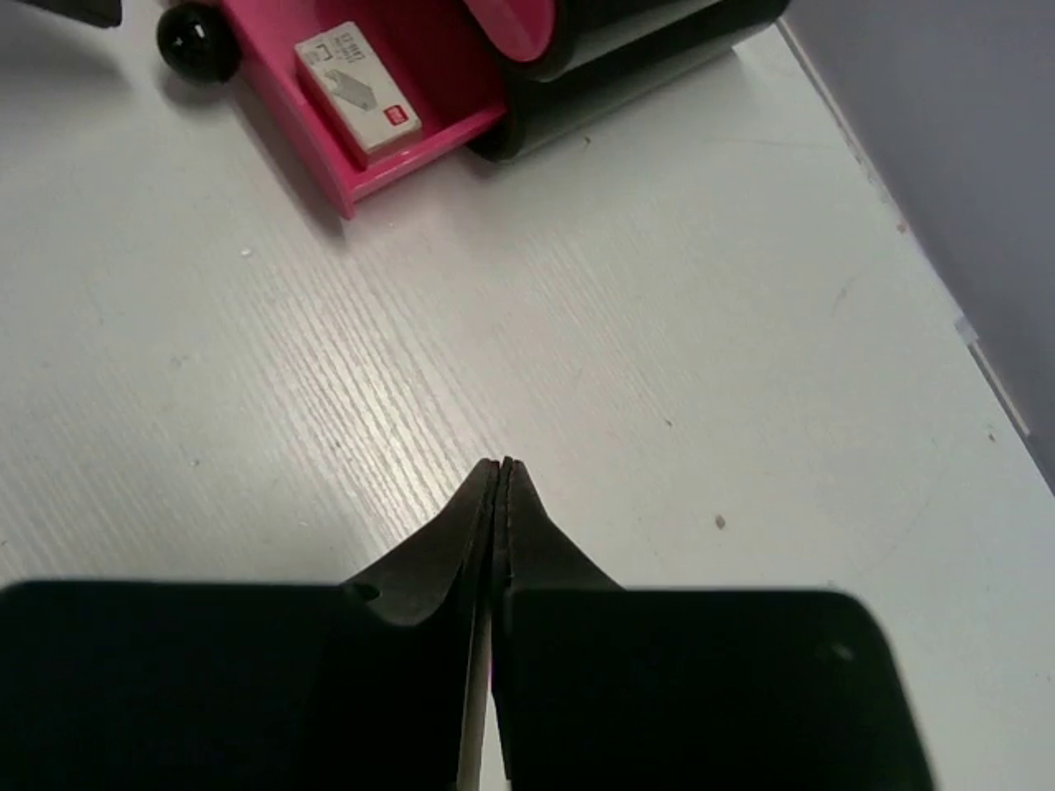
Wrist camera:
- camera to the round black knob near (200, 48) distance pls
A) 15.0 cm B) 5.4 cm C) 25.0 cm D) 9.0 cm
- C
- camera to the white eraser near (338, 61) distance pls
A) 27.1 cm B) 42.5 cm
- A
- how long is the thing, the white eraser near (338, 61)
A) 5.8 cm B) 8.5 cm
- A
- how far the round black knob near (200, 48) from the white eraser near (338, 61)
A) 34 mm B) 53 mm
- B
